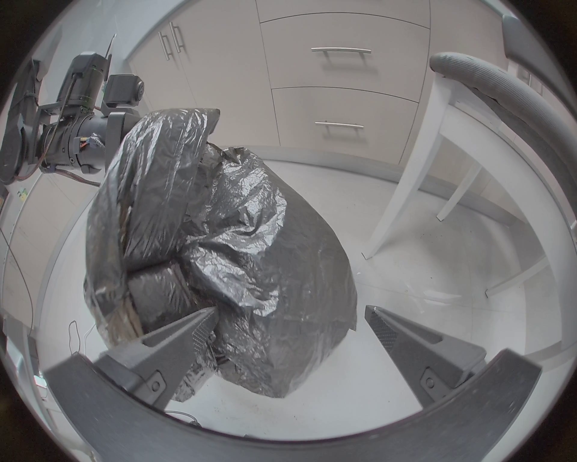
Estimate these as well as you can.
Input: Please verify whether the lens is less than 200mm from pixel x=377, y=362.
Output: no
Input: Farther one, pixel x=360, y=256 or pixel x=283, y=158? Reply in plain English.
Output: Comparing how far pixel x=360, y=256 and pixel x=283, y=158 are from the camera, the farther is pixel x=283, y=158.
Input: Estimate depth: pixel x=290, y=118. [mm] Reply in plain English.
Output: The distance from the camera to pixel x=290, y=118 is 472mm.
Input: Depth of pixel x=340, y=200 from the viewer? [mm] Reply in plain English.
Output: As far as I can tell, pixel x=340, y=200 is 535mm from the camera.
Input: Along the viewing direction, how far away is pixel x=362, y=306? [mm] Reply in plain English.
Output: The depth of pixel x=362, y=306 is 343mm.
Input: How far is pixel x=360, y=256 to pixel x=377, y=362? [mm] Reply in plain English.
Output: A straight line from pixel x=360, y=256 to pixel x=377, y=362 would be 278mm long.
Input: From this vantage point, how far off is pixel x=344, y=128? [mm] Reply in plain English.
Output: In this image, the depth of pixel x=344, y=128 is roughly 435mm.
